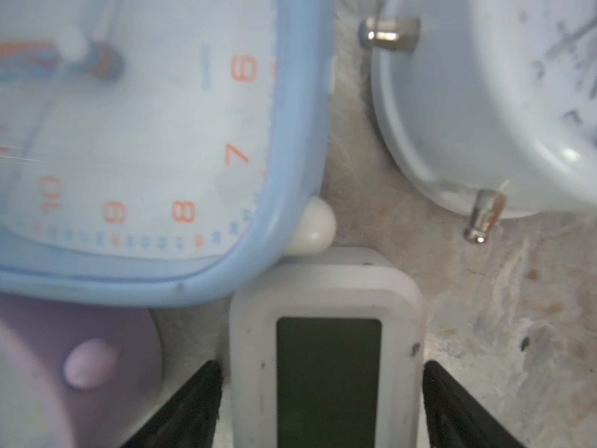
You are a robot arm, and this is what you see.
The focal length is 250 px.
Question: After a horizontal flip of the image, would the lilac clock at x=32, y=369 sit on the left side of the alarm clock at x=326, y=349?
A: no
B: yes
Answer: A

Question: Which way would a fan aimed from the lilac clock at x=32, y=369 at the alarm clock at x=326, y=349 push the air, left or right as seen by the camera?
A: left
B: right
Answer: B

Question: Between saying the blue clock at x=128, y=135 is on the photo's right and saying it is on the photo's left, which is accurate, the first or the second?
A: the first
B: the second
Answer: B

